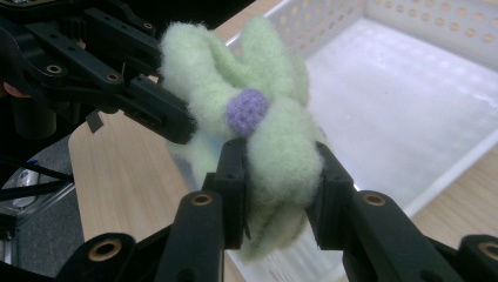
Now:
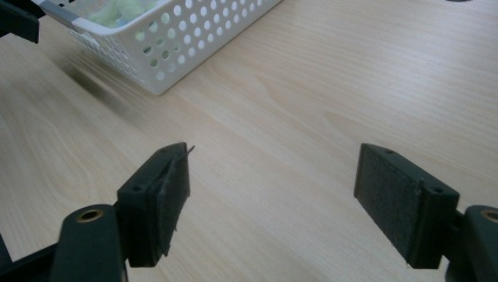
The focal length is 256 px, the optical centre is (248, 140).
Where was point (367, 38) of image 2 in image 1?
out of view
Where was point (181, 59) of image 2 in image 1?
hidden
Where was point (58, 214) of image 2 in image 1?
out of view
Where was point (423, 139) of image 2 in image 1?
out of view
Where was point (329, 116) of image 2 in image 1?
out of view
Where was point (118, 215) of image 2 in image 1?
on the gripper
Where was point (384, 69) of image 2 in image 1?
out of view
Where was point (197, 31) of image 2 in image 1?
hidden
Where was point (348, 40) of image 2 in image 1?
out of view
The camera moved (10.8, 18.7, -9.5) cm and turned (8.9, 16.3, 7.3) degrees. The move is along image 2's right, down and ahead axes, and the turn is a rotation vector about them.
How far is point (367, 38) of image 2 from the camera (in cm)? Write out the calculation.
Match in image 1: out of view, so can't triangulate
Depth ≈ 28.0 cm
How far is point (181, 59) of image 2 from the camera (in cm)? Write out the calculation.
Match in image 1: hidden, so can't triangulate
Depth ≈ 27.4 cm
